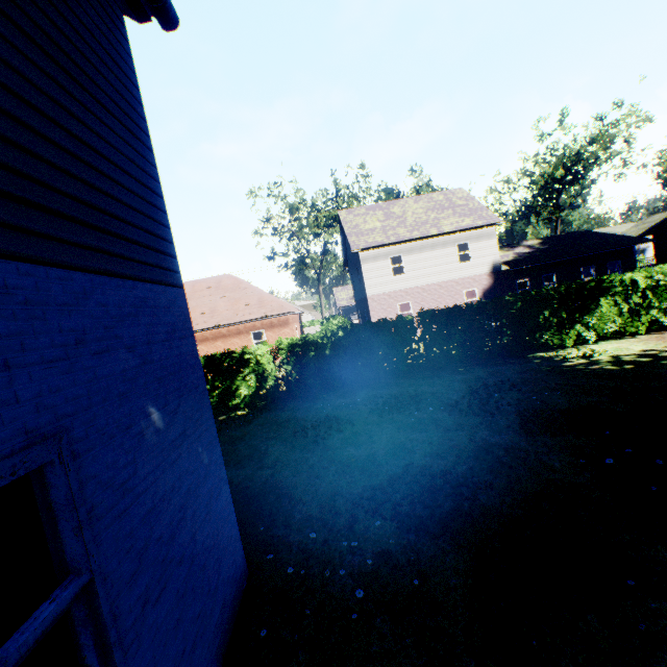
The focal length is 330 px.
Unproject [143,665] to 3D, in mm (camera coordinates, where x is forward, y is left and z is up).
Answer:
(2062, 1176, -2053)

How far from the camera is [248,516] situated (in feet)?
17.4

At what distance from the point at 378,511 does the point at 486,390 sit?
5712 mm

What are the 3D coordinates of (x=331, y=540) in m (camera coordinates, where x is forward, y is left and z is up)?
(4.37, 0.02, -2.71)

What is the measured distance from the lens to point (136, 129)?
338 cm

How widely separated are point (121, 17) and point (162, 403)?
4.11 m

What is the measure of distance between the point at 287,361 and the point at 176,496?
30.2 ft

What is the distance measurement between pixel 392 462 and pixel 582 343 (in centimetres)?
984

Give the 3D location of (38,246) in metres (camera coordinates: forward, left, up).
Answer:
(1.89, 1.67, 0.49)

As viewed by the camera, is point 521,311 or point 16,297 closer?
point 16,297

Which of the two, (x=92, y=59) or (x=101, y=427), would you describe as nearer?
(x=101, y=427)

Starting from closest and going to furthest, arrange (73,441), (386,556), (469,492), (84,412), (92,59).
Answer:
(73,441)
(84,412)
(92,59)
(386,556)
(469,492)

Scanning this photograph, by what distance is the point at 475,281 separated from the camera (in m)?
24.8

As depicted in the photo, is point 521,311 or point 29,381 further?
point 521,311

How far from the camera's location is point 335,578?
373 cm

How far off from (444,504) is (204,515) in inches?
125

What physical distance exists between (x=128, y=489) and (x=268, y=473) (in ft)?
15.6

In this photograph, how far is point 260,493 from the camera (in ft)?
19.5

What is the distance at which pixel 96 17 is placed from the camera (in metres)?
3.03

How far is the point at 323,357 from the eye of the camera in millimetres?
12109

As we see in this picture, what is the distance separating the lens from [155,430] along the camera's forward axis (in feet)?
8.82

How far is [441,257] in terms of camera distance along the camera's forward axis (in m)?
24.6

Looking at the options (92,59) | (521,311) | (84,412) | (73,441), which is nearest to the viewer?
(73,441)
